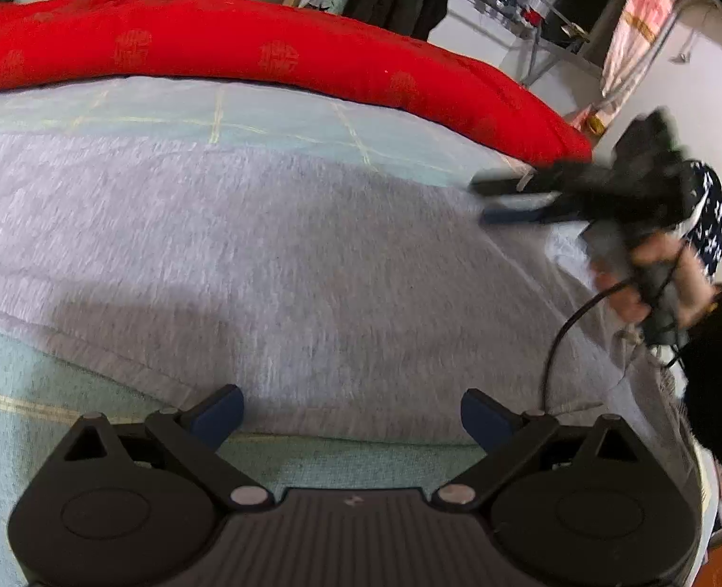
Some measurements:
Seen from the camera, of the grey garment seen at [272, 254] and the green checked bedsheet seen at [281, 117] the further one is the green checked bedsheet.
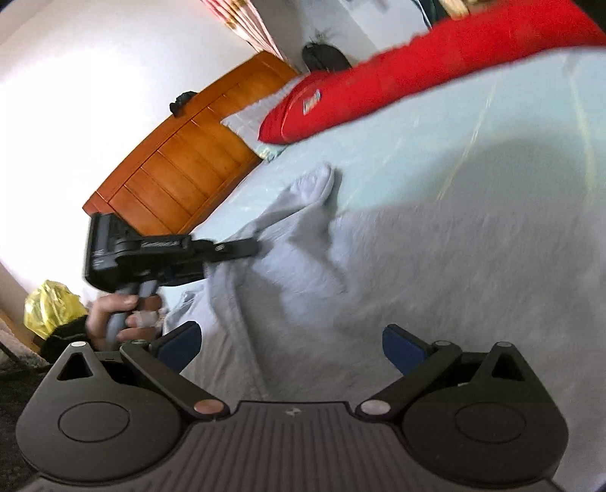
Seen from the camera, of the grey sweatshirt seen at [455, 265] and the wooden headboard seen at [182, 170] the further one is the wooden headboard.
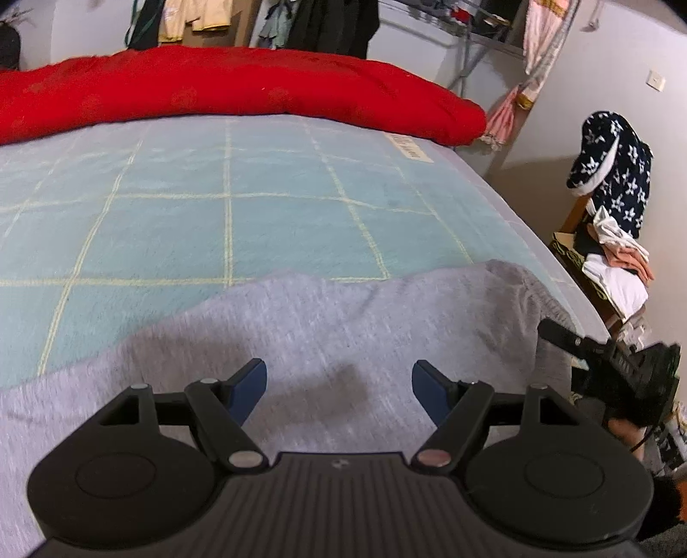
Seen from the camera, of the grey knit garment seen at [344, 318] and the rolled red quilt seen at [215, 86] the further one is the rolled red quilt.
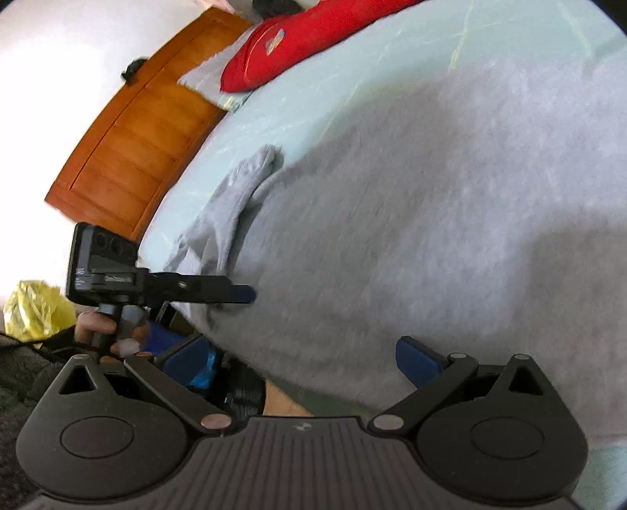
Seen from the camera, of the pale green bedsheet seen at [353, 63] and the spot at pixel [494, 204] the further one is the pale green bedsheet seen at [353, 63].
